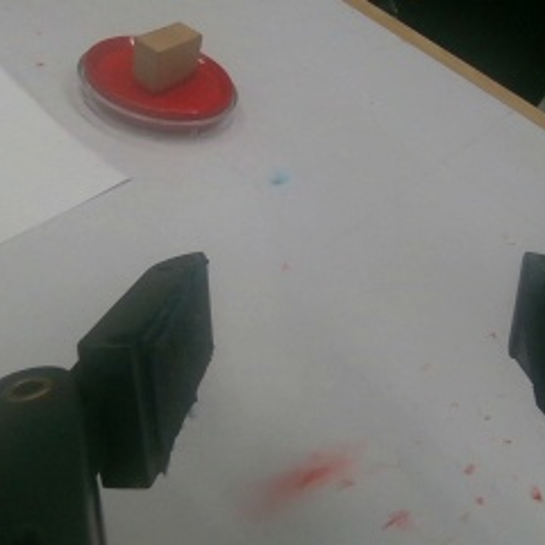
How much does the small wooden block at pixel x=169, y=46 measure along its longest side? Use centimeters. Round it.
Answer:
I make the small wooden block at pixel x=169, y=46 about 4 centimeters.
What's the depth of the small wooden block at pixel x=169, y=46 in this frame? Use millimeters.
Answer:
It's about 235 millimeters away.
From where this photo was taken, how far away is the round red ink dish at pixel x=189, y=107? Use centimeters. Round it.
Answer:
Depth: 25 centimeters.
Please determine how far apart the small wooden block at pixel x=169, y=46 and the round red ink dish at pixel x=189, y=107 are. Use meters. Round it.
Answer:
Estimated: 0.03 meters.
